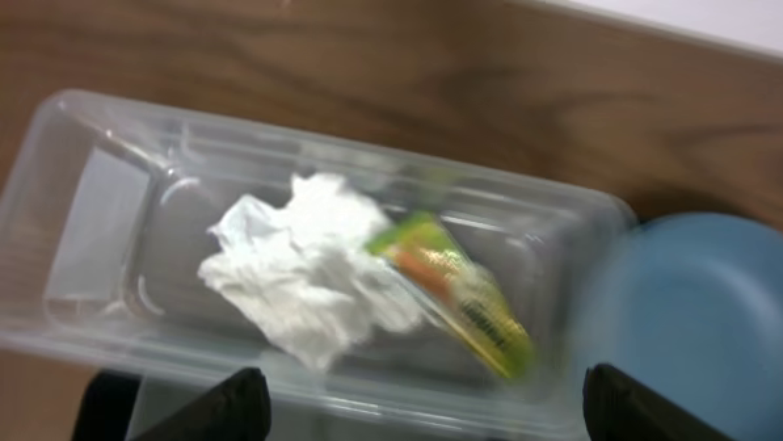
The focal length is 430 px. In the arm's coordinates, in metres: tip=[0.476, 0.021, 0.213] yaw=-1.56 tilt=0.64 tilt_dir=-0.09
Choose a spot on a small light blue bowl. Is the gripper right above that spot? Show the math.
Small light blue bowl: pixel (712, 302)
Going straight down, the gripper lands at: (396, 338)
Gap right in the picture ≈ 0.244 m
Gap up in the picture ≈ 0.028 m
Picture right, in the arm's axes = (cos(yaw), sin(yaw)) = (cos(-1.56), sin(-1.56)) = (0.011, -1.000)
Picture up, in the arm's axes = (-sin(yaw), cos(yaw)) = (1.000, 0.011)
Move = gap right * picture right + gap up * picture up = 0.244 * (0.011, -1.000) + 0.028 * (1.000, 0.011) = (0.031, -0.244) m
Target = tip + move = (0.476, 0.021) + (0.031, -0.244) = (0.507, -0.223) m
Length of the move = sqrt(0.031^2 + (-0.244)^2) = 0.246 m
Lined up (within 0.02 m)? 0.246 >= 0.02, so no
